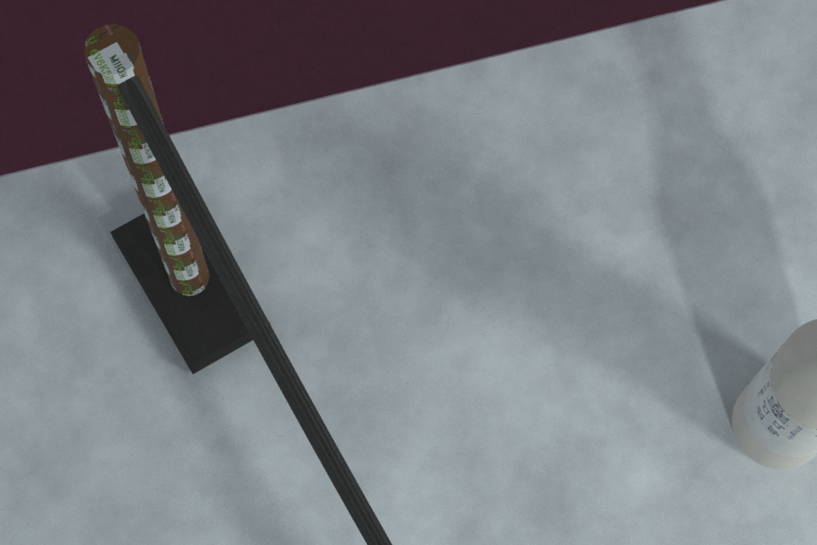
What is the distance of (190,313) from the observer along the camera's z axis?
3.633 feet

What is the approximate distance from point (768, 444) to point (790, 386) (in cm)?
9.5

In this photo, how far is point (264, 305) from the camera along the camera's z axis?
1.125 m

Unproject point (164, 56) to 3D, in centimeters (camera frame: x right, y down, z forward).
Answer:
(-22.8, -20.2, 163.8)

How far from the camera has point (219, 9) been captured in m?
1.579

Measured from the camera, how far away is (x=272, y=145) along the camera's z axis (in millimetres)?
1159

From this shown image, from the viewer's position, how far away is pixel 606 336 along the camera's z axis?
1.123m

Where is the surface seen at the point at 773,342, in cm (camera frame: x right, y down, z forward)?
(23.4, 4.5, 112.4)

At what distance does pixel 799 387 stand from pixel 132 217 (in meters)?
0.445

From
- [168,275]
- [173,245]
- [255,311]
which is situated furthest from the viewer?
[168,275]

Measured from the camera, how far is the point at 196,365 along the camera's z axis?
1.098 m

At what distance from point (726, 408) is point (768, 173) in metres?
0.163

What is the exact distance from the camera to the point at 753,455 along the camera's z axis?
1.091 meters

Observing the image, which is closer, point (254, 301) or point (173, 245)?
point (254, 301)

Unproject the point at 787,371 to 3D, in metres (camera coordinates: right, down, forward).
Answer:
(0.210, 0.055, 0.969)

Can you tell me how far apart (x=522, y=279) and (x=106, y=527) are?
1.006 feet

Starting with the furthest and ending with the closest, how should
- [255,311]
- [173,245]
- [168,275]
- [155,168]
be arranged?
[168,275] > [173,245] > [155,168] > [255,311]

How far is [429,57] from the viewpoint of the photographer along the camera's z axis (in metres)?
1.805

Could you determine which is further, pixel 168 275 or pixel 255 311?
pixel 168 275

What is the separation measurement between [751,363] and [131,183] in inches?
16.48

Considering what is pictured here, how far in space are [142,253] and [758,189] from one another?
405mm

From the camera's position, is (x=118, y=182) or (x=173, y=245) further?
(x=118, y=182)

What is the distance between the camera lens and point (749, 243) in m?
1.144
